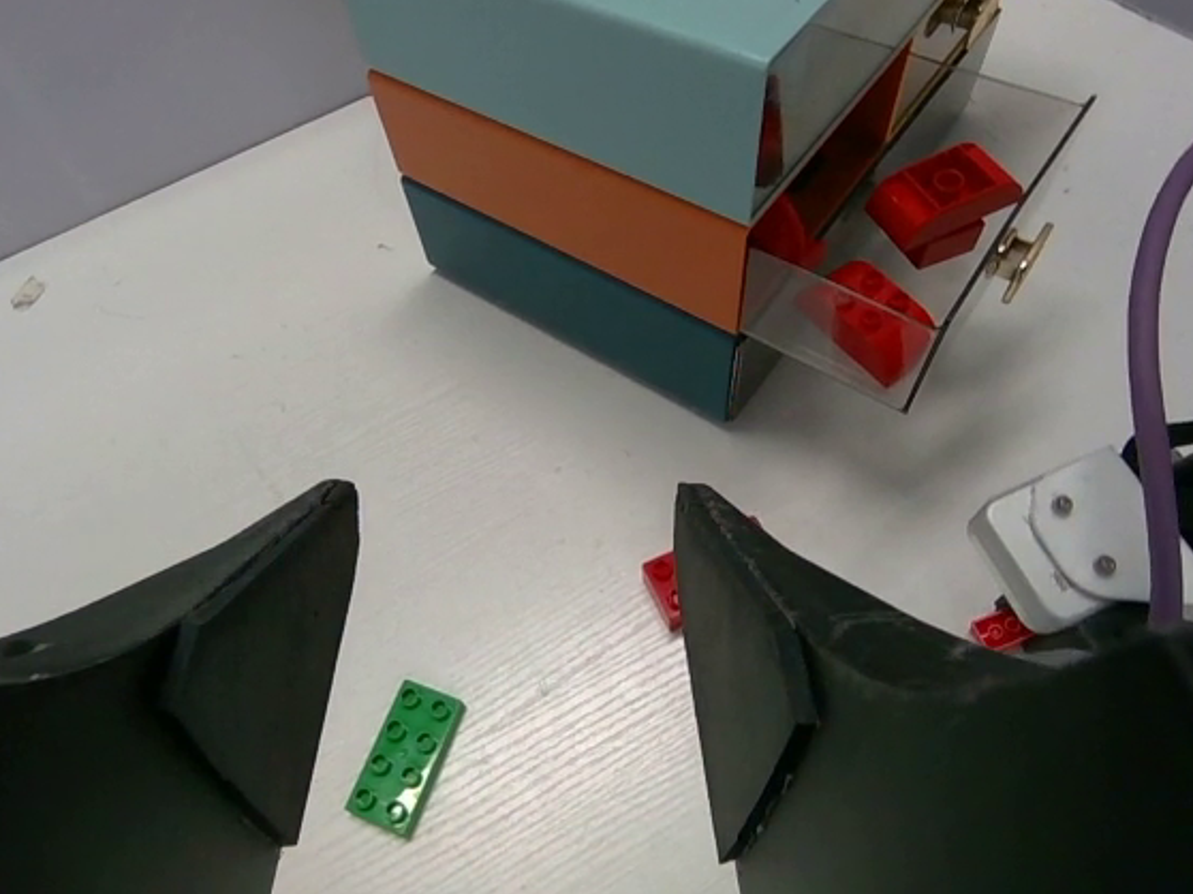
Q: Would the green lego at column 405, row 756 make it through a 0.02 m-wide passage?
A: No
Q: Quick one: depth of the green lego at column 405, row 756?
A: Roughly 0.391 m from the viewpoint.
